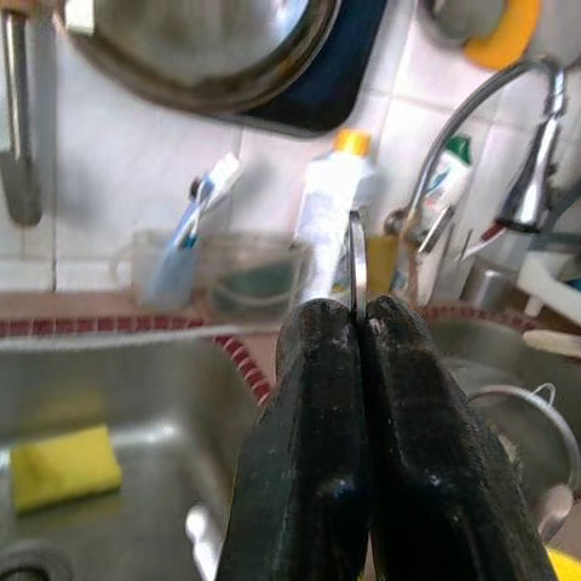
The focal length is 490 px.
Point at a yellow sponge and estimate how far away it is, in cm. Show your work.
Pixel: (70, 466)
Endpoints: (54, 438), (70, 499)
Size in pixels = √((70 − 54)² + (499 − 438)²) = 63 px
Physical size ≈ 6.6 cm
Depth = focal length × physical size ÷ size in pixels = 490 × 6.6 ÷ 63 = 51.3 cm
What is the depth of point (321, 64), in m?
0.515
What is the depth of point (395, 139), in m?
0.658
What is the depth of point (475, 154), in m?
0.732
